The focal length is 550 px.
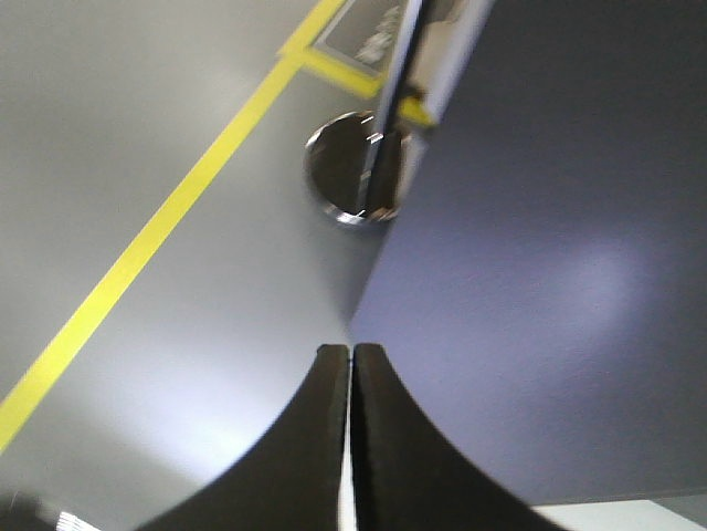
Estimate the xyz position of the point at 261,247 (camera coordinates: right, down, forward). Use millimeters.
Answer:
(-204, 0, 1194)

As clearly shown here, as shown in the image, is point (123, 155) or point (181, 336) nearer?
point (181, 336)

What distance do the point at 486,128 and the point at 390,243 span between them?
315mm

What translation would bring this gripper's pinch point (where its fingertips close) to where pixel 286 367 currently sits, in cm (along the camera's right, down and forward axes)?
(-13.3, 20.5, 95.1)

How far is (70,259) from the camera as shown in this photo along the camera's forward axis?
113.9 cm

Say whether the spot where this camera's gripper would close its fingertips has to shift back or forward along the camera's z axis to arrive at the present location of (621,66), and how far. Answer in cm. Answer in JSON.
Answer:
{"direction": "forward", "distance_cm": 24.5}

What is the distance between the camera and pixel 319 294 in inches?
45.53

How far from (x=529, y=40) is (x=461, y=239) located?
0.244 metres

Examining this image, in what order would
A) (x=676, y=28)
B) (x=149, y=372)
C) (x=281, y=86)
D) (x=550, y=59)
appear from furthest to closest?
(x=281, y=86) > (x=149, y=372) > (x=550, y=59) > (x=676, y=28)

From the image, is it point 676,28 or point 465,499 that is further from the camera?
point 676,28

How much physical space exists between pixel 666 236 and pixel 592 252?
65mm

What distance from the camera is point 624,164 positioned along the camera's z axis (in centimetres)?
40.9

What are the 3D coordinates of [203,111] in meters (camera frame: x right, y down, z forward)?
(-0.369, -0.332, 1.349)

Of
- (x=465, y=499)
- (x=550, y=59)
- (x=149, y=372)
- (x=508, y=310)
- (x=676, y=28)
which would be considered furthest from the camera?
(x=149, y=372)

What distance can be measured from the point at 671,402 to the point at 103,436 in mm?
899

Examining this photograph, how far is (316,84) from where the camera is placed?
1414 millimetres

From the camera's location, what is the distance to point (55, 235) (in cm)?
116.2

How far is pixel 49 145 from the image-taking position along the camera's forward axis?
1.267m

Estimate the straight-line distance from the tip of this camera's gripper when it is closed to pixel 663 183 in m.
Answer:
0.357

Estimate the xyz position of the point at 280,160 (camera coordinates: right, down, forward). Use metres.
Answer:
(-0.177, -0.203, 1.299)

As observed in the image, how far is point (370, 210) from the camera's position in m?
1.232

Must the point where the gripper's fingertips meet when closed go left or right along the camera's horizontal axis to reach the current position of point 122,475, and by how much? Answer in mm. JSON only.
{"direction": "left", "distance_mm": 402}

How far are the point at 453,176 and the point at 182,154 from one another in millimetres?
908

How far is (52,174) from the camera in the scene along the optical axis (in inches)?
48.59

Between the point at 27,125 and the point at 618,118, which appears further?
the point at 27,125

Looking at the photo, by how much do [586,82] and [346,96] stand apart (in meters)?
1.070

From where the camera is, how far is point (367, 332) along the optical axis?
3.597 ft
